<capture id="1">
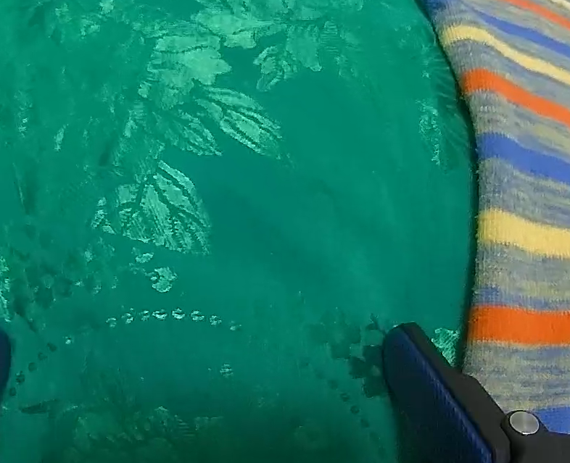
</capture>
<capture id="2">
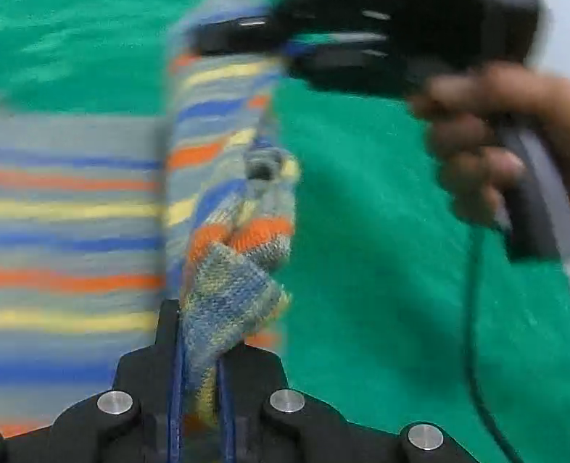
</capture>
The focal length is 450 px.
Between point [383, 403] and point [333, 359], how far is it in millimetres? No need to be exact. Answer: 41 millimeters
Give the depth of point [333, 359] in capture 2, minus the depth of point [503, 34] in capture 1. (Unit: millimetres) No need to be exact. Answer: 86 millimeters
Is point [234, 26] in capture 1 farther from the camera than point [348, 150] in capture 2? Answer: No
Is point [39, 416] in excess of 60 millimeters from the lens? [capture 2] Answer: Yes
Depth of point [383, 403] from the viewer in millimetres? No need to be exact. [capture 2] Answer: 245 millimeters
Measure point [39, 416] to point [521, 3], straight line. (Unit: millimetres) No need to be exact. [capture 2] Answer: 283 millimeters
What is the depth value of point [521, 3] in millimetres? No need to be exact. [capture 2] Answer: 174 millimeters
